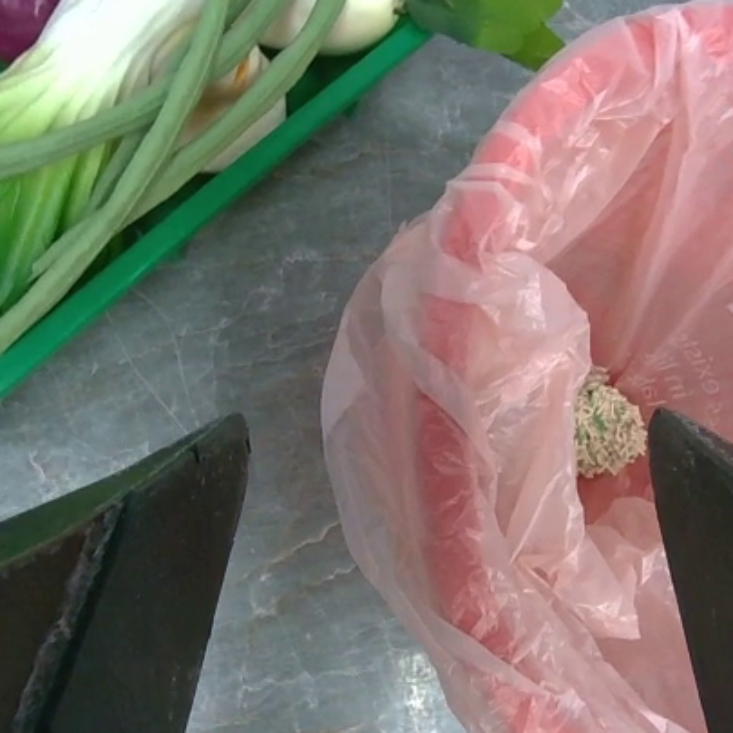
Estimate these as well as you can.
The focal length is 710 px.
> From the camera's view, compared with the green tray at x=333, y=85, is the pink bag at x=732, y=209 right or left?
right
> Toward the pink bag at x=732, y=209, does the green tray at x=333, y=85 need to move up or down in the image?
down
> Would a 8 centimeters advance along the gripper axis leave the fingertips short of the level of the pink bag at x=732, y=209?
yes
